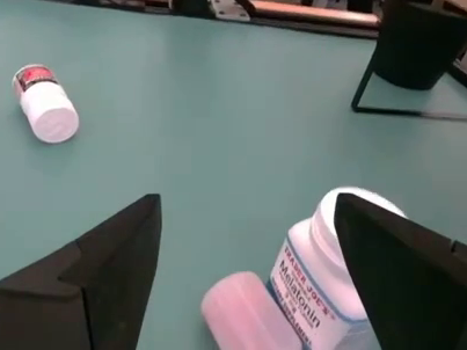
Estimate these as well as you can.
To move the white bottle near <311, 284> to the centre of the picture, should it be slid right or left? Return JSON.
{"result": "left"}
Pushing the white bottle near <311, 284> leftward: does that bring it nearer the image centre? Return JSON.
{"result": "yes"}
